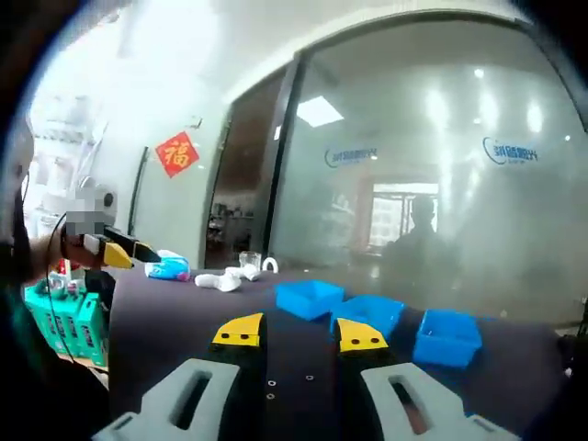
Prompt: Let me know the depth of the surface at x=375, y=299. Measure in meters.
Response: 0.44 meters

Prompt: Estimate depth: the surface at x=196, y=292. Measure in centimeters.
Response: 43 centimeters

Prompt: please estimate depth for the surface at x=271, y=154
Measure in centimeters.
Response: 100 centimeters

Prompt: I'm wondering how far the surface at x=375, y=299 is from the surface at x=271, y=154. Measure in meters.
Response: 0.88 meters

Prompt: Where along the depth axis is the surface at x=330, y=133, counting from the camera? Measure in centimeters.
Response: 82 centimeters

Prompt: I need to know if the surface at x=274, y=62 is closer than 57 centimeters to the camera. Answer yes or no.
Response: no

